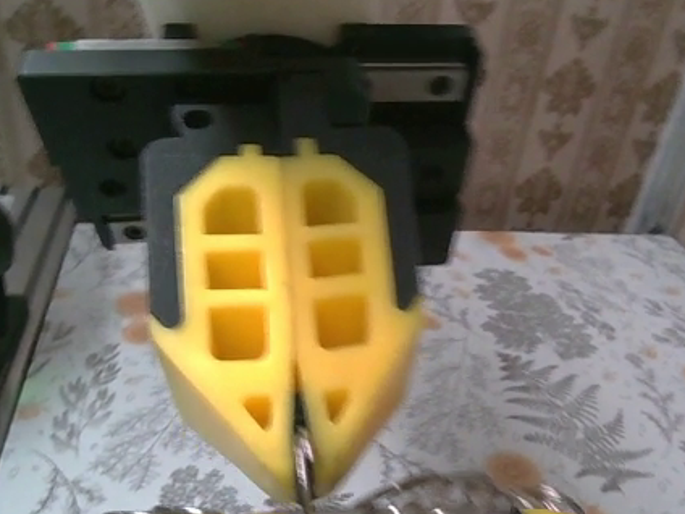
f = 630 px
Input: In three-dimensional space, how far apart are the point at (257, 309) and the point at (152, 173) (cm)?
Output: 3.4
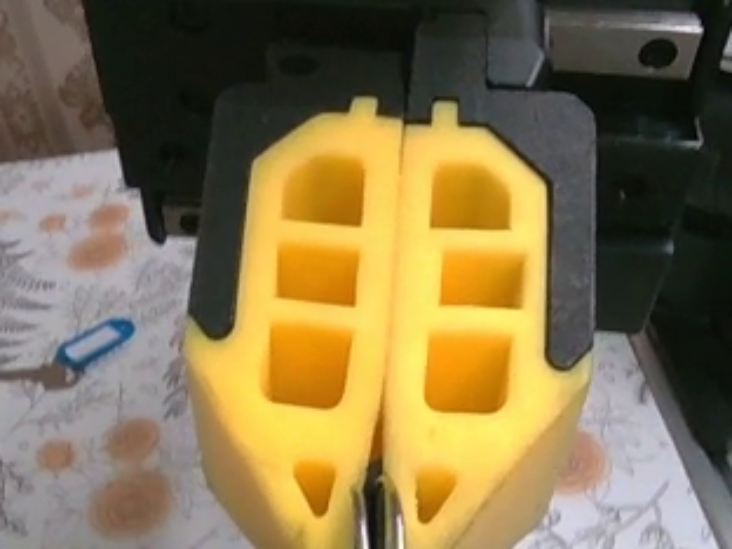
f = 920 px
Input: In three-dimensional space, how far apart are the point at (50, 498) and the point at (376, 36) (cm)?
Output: 36.2
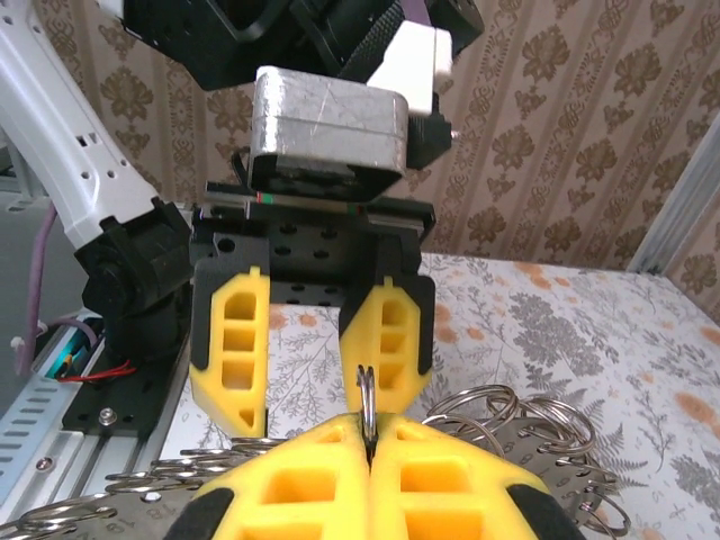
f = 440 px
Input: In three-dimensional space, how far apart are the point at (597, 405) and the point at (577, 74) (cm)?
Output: 45.6
